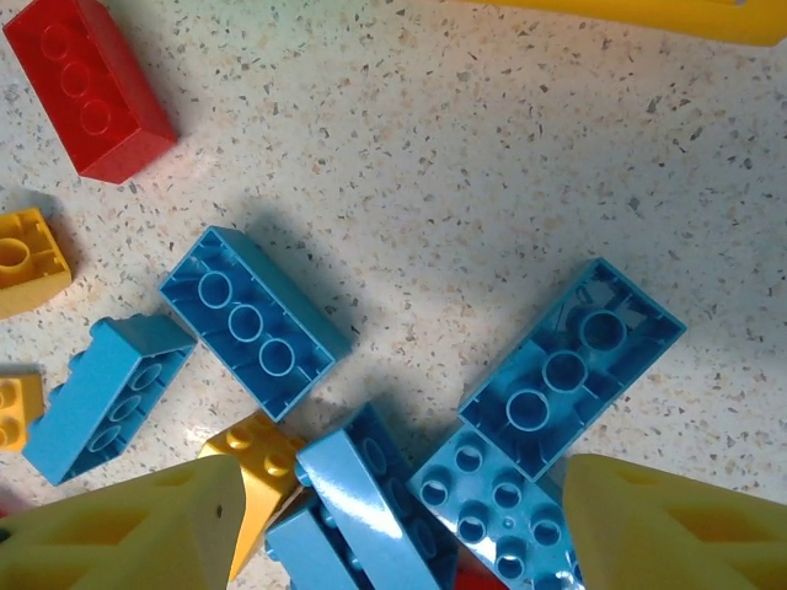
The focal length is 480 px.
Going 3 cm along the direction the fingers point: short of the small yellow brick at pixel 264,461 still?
yes
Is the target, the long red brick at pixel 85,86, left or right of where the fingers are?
left
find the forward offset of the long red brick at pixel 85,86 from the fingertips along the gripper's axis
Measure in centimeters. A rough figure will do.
12 cm
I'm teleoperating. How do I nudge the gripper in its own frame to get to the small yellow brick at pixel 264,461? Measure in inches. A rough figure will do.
2 in to the left, 2 in down, 2 in forward
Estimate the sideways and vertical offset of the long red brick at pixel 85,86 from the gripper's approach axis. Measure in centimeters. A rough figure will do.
11 cm to the left, 7 cm up
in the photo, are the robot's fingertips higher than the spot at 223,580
yes
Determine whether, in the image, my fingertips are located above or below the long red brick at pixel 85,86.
below
